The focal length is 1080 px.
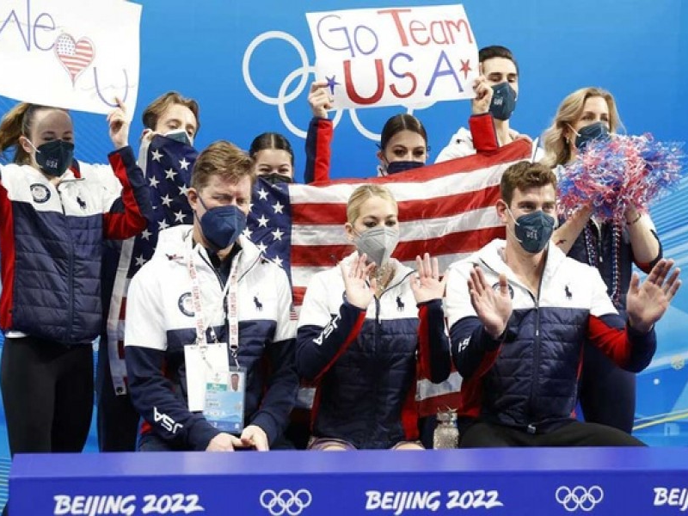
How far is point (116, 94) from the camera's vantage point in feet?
15.6

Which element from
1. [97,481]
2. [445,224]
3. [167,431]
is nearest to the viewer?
[97,481]

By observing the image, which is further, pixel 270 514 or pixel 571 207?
pixel 571 207

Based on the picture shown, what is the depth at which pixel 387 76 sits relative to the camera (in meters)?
5.01

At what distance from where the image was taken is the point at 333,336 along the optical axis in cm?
416

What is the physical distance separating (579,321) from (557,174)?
2.52ft

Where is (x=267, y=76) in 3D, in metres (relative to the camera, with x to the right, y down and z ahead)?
(-0.47, -1.09, 6.51)

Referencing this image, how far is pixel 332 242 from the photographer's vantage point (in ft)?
16.7

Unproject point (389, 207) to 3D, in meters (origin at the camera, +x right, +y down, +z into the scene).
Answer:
(0.19, -0.21, 4.45)

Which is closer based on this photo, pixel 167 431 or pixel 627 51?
pixel 167 431

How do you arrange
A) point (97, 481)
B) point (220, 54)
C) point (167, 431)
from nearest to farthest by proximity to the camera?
1. point (97, 481)
2. point (167, 431)
3. point (220, 54)

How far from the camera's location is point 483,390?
14.4ft

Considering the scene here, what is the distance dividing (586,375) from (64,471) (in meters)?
2.69

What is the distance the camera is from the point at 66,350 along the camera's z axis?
460 cm

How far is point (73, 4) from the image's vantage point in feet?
15.6

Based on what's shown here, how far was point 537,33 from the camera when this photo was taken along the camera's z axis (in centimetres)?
666

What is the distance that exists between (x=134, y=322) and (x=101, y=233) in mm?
686

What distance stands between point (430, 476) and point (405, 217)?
2.46 metres

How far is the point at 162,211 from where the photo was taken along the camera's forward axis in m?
5.01

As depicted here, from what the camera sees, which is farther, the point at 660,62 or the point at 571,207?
the point at 660,62

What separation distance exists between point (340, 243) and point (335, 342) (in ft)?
3.25

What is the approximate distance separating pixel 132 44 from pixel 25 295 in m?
1.23

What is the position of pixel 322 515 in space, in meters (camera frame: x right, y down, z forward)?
(-0.05, 0.66, 2.74)
